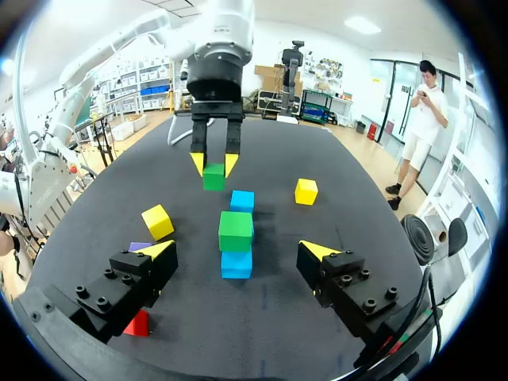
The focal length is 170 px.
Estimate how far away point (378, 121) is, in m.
3.14
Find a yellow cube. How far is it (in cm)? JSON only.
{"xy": [155, 217], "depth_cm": 18.5}
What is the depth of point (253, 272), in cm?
17.1
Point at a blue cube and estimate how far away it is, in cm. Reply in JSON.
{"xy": [242, 200], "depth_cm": 22.3}
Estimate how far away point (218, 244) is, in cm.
19.8
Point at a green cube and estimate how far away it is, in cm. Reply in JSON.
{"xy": [235, 225], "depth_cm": 15.2}
